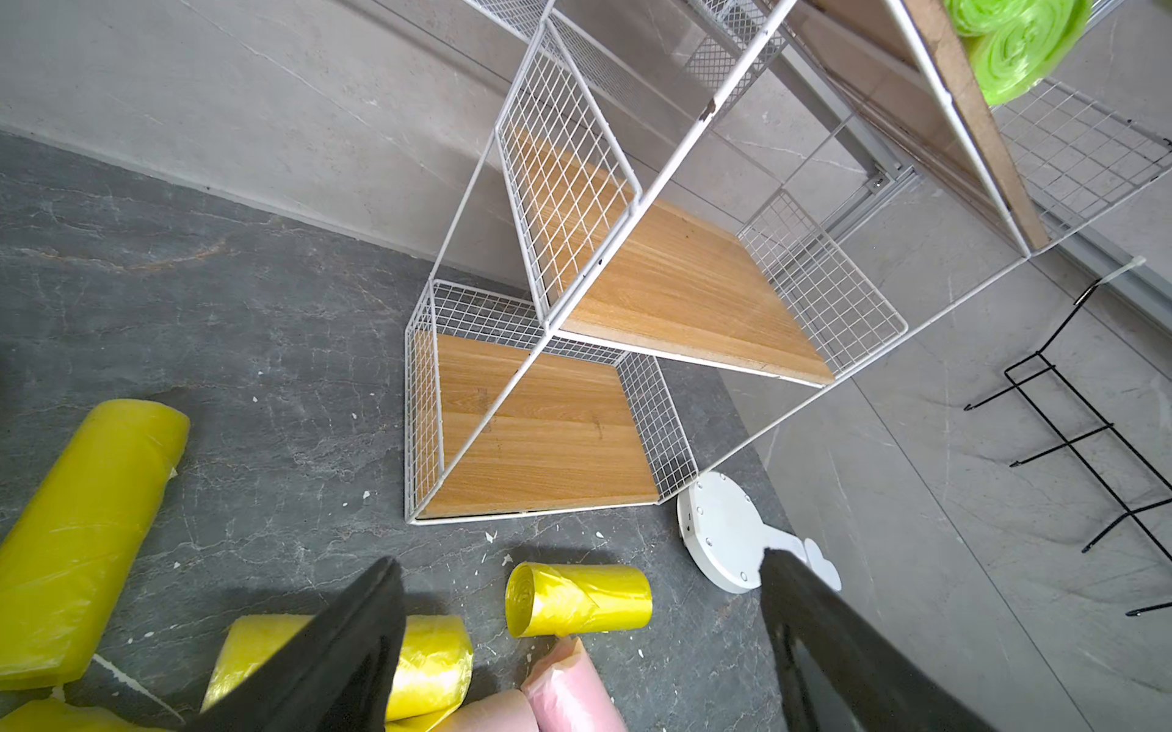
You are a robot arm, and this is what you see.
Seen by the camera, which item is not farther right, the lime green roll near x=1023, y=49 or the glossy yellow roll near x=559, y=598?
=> The glossy yellow roll.
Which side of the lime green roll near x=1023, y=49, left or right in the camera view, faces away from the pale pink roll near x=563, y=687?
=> Right.
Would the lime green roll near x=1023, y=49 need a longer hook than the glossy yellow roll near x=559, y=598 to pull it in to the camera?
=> No.
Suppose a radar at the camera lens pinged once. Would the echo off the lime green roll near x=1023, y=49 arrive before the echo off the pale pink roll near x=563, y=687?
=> Yes.
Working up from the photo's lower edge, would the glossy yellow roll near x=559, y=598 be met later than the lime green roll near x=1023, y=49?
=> No.
